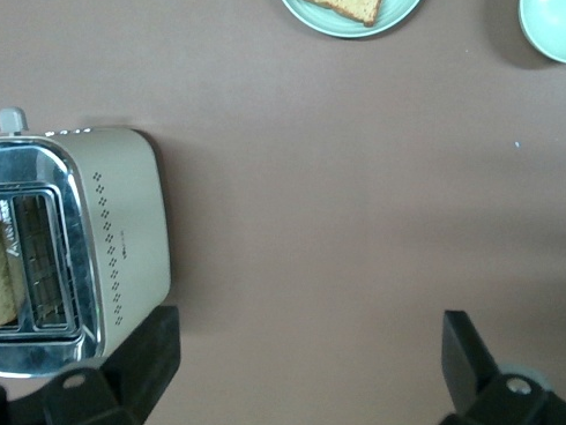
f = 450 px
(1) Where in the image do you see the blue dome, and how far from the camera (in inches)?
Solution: The camera can't see the blue dome from here.
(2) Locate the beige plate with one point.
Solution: I can't find the beige plate in this picture.
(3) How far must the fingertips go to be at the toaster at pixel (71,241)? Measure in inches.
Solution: The distance separating the toaster at pixel (71,241) from the fingertips is 14.8 inches.
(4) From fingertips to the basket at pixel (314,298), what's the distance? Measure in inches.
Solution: I can't see the basket here.
